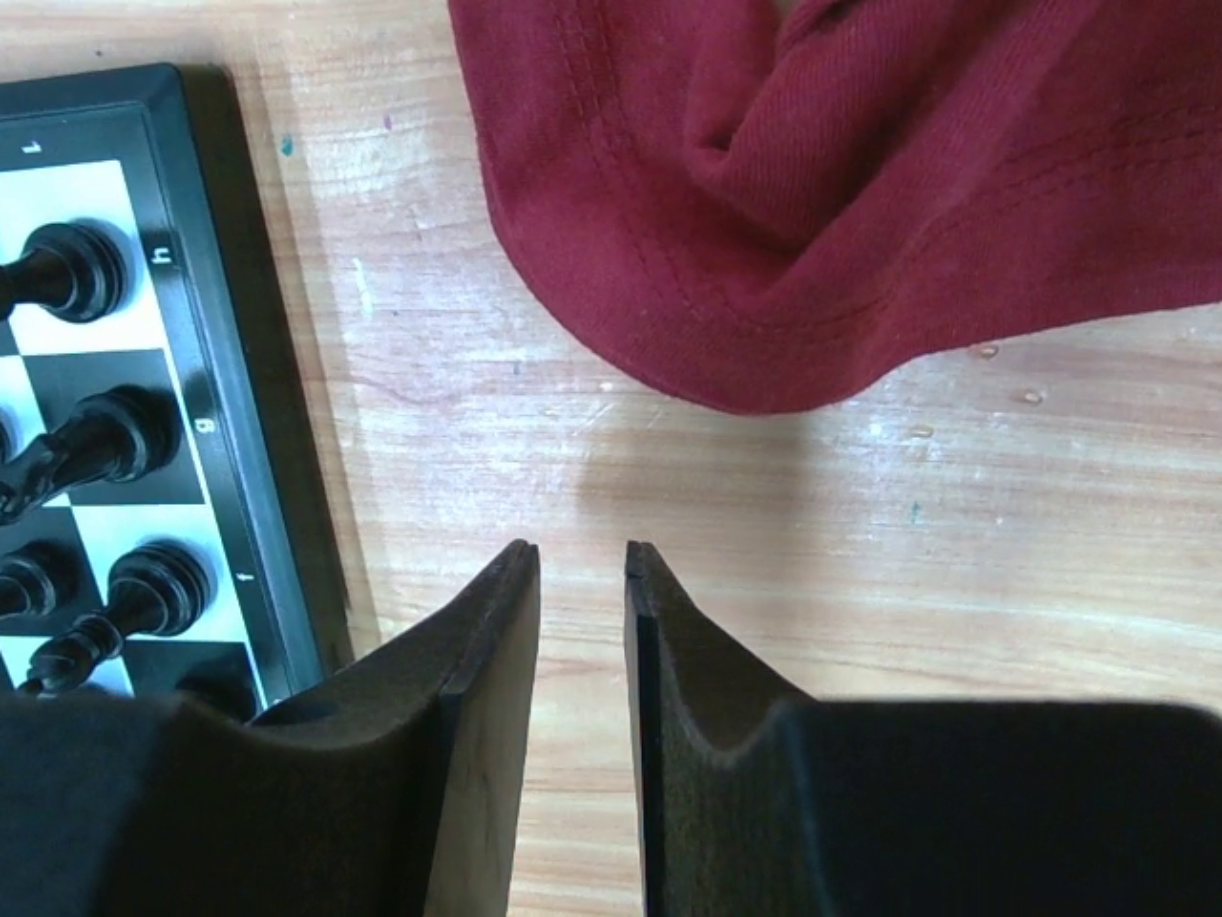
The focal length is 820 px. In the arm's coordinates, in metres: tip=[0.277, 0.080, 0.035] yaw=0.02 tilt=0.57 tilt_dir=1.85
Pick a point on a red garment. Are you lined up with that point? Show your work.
Red garment: pixel (814, 195)
Going straight down, the gripper lands at: (599, 522)
Offset right in the picture ≈ 0.035 m
Offset up in the picture ≈ 0.063 m
Picture right, in the arm's axes = (cos(yaw), sin(yaw)) = (cos(0.02), sin(0.02)) = (1.000, 0.020)
Picture up, in the arm's axes = (-sin(yaw), cos(yaw)) = (-0.020, 1.000)
Move = offset right * picture right + offset up * picture up = 0.035 * (1.000, 0.020) + 0.063 * (-0.020, 1.000) = (0.034, 0.064) m
Target = tip + move = (0.277, 0.080) + (0.034, 0.064) = (0.311, 0.144) m
Distance to move = sqrt(0.034^2 + 0.064^2) = 0.072 m
Lined up (within 0.02 m)? 0.072 >= 0.02, so no
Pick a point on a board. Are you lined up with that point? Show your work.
Board: pixel (111, 151)
Going straight down, the gripper lands at: (599, 522)
Offset right in the picture ≈ -0.081 m
Offset up in the picture ≈ 0.071 m
Picture right, in the arm's axes = (cos(yaw), sin(yaw)) = (cos(0.02), sin(0.02)) = (1.000, 0.020)
Picture up, in the arm's axes = (-sin(yaw), cos(yaw)) = (-0.020, 1.000)
Move = offset right * picture right + offset up * picture up = -0.081 * (1.000, 0.020) + 0.071 * (-0.020, 1.000) = (-0.082, 0.069) m
Target = tip + move = (0.277, 0.080) + (-0.082, 0.069) = (0.195, 0.149) m
Distance to move = sqrt((-0.082)^2 + 0.069^2) = 0.107 m
Lined up (within 0.02 m)? 0.107 >= 0.02, so no
